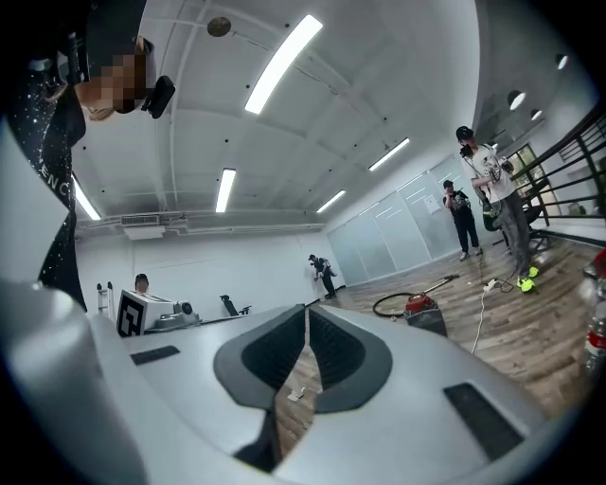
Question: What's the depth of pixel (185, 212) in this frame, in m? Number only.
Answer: 2.73

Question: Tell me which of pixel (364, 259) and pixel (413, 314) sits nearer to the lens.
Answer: pixel (413, 314)

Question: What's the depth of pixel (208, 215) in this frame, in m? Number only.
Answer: 3.70

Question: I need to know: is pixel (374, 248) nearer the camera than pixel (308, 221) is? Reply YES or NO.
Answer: YES

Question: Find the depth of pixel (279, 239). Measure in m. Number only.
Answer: 5.20

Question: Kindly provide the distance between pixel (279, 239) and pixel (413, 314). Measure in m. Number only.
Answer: 4.63

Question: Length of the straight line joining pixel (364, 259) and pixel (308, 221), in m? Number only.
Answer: 2.81

